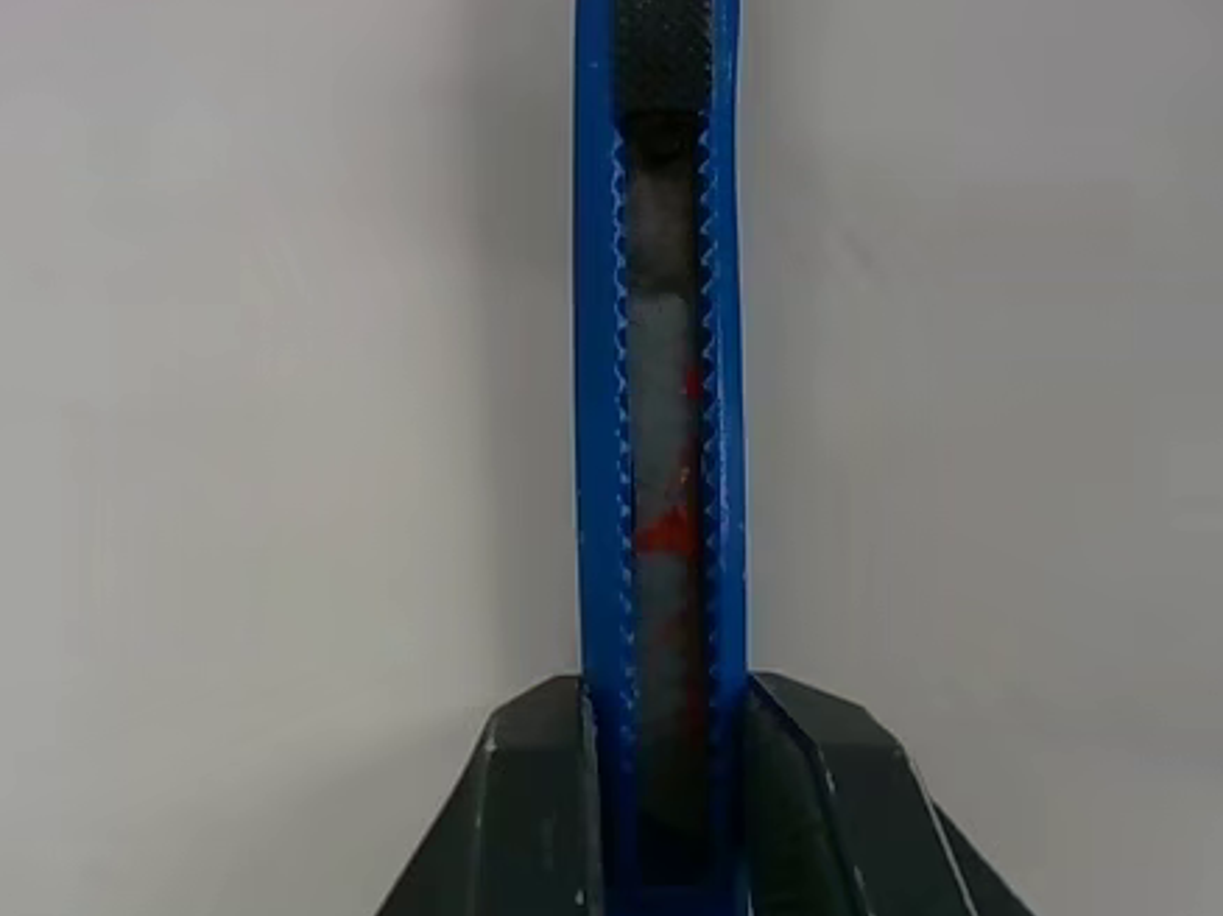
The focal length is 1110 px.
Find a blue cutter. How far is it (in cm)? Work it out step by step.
Position in the image: (660, 451)
Edges: (576, 486), (743, 484)
Size in pixels = √((743 - 576)² + (486 - 484)²) = 167 px
Actual size ≈ 1.4 cm
Distance = focal length × actual size / size in pixels = 1110 × 1.4 / 167 = 9.3 cm
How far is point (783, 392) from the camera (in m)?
0.100
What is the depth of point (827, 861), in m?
0.069
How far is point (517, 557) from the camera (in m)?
0.100
